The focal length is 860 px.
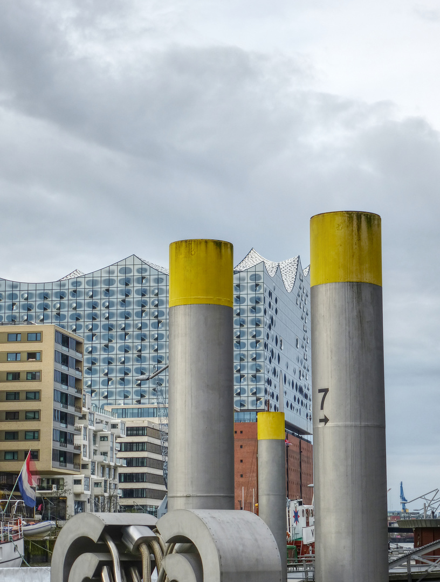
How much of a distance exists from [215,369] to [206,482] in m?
1.95

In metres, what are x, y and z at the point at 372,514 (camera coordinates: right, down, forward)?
(2.32, 3.40, 13.00)

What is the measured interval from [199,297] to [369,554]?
5180 millimetres

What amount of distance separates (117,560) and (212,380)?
158 inches

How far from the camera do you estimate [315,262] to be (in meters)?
13.8

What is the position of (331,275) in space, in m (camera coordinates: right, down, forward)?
(1.76, -0.24, 13.46)

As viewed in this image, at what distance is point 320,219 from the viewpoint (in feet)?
44.9

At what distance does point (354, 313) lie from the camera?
13328 millimetres

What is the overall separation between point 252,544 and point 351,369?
3461 mm

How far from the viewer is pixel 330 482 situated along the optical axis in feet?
43.1

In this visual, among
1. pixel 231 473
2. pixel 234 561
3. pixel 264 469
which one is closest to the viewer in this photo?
pixel 234 561

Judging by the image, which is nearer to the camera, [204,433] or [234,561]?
[234,561]

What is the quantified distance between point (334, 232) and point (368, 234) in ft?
1.82

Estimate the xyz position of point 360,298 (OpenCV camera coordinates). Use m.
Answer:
(2.19, 0.11, 13.37)

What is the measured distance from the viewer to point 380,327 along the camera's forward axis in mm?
13562

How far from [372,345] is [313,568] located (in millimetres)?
22903

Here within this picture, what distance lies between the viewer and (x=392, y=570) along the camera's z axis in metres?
26.9

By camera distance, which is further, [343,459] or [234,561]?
[343,459]

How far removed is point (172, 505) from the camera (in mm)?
15023

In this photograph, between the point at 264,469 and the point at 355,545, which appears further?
the point at 264,469

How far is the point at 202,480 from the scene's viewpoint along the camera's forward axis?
1482cm

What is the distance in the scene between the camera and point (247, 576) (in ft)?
35.2

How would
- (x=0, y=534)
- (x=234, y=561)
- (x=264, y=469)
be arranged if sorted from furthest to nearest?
1. (x=0, y=534)
2. (x=264, y=469)
3. (x=234, y=561)
